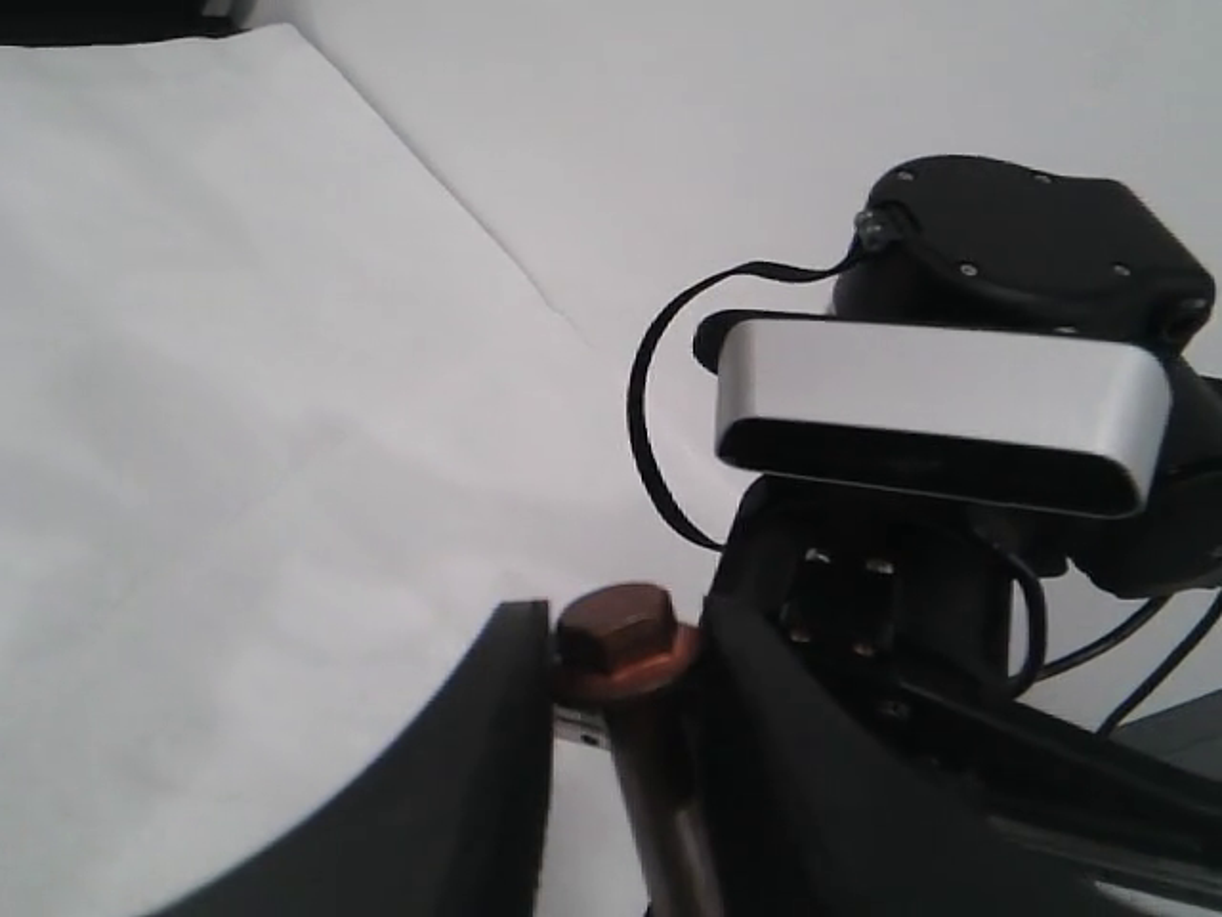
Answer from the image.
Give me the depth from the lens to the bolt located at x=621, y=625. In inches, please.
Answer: 4.2
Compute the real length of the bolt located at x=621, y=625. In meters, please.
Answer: 0.014
